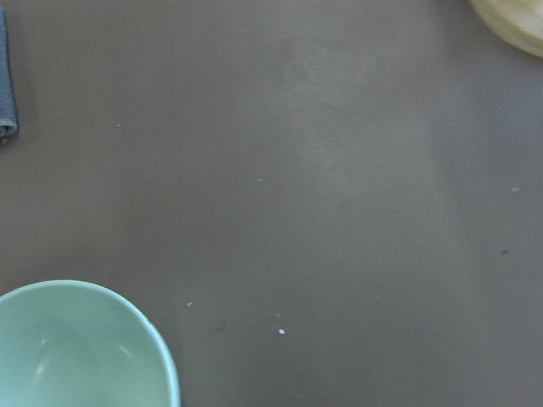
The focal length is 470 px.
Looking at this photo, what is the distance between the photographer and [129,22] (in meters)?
0.383

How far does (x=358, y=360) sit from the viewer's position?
11.04 inches

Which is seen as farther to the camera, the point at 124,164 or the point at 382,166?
the point at 124,164

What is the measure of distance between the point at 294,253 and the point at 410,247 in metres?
0.075

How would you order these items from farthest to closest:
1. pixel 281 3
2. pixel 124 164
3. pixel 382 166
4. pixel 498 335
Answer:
pixel 281 3 > pixel 124 164 > pixel 382 166 > pixel 498 335

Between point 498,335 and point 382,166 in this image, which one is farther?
point 382,166

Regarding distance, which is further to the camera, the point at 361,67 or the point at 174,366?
the point at 361,67

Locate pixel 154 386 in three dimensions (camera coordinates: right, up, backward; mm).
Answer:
(-70, -110, -285)

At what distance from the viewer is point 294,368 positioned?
28.4cm

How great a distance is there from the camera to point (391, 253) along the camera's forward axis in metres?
0.298

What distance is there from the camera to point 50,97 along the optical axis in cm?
36.9

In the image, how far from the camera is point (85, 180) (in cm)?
34.3

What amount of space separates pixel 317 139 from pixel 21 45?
0.255m

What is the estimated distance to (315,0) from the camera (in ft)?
1.210

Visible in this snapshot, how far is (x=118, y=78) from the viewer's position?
0.367 metres

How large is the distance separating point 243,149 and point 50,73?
0.171 metres

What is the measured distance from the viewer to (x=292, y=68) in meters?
0.352

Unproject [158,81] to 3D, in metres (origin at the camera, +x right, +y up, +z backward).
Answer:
(-0.086, 0.092, -0.362)

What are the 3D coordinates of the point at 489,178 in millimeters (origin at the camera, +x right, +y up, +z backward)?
(144, 17, -306)

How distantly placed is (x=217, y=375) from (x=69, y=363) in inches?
3.80

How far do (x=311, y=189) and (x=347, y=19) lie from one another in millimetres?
141

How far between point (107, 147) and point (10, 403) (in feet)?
0.583

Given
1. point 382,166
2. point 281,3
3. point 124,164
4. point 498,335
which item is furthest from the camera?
point 281,3
